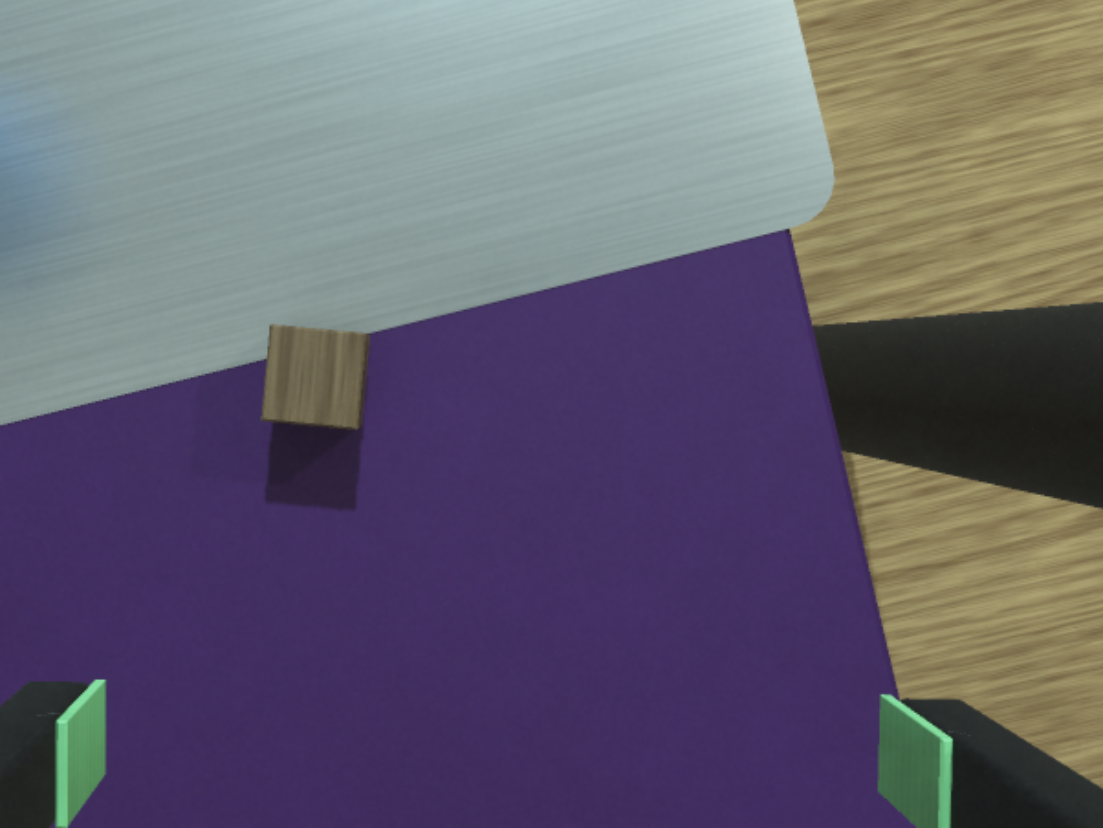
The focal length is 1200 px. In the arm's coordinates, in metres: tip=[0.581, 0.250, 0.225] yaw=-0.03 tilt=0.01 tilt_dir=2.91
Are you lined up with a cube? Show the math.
Cube: pixel (316, 376)
Where the gripper would land: (455, 542)
Error right in the picture ~ -0.036 m
Error up in the picture ~ 0.044 m
Picture right, in the arm's axes = (cos(yaw), sin(yaw)) = (cos(-0.03), sin(-0.03)) = (1.000, -0.030)
Picture up, in the arm's axes = (-sin(yaw), cos(yaw)) = (0.030, 1.000)
Move = error right * picture right + error up * picture up = -0.036 * (1.000, -0.030) + 0.044 * (0.030, 1.000) = (-0.035, 0.045) m
Target = tip + move = (0.581, 0.250) + (-0.035, 0.045) = (0.546, 0.295) m
Length of the move = sqrt((-0.035)**2 + 0.045**2) = 0.057 m
Lined up (within 0.02 m)? 0.057 >= 0.02, so no
